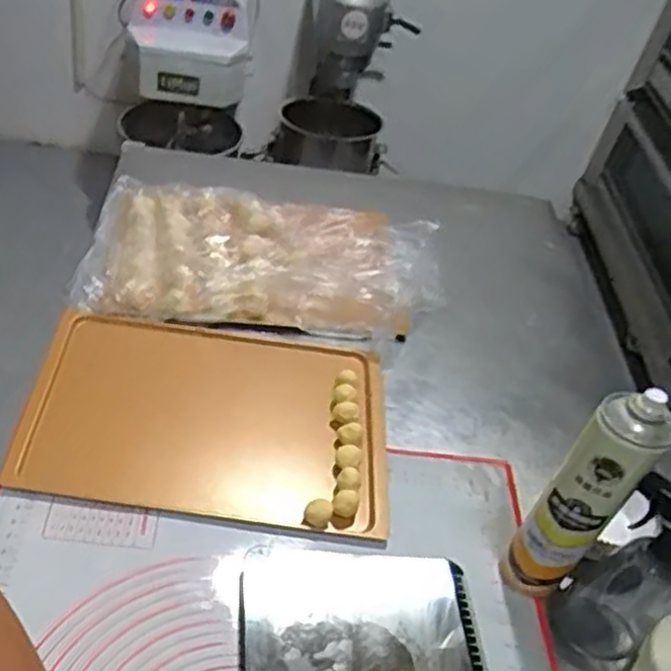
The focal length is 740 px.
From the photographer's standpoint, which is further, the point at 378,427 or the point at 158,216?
the point at 158,216

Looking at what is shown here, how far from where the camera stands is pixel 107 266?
105.4cm

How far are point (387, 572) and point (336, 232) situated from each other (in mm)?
650

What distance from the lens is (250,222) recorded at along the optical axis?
1207 millimetres

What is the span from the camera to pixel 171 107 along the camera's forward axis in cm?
240.7

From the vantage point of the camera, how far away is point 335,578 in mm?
748

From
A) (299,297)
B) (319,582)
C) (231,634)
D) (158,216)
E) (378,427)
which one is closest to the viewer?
(231,634)

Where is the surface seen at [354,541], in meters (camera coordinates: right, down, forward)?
(0.021, 0.227, 0.806)

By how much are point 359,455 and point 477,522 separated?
155 millimetres

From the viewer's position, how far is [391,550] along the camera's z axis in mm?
823

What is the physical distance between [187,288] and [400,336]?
0.307 meters

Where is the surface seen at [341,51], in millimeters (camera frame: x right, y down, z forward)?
(-4, -816, 2410)

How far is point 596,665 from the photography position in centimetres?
75.3

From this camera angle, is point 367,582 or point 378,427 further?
point 378,427

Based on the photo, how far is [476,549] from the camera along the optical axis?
2.773 feet

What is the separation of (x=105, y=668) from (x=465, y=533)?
0.431 meters

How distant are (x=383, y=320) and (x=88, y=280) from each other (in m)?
0.406

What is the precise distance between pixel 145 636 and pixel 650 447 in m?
0.478

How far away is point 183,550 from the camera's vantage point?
2.434ft

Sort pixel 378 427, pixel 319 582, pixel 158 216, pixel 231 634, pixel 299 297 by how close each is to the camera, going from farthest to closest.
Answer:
pixel 158 216 > pixel 299 297 > pixel 378 427 > pixel 319 582 > pixel 231 634

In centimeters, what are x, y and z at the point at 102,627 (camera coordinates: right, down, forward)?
(-22.5, 28.3, 66.5)

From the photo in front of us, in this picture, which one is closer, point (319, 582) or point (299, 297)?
point (319, 582)

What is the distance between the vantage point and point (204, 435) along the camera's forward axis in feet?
3.056
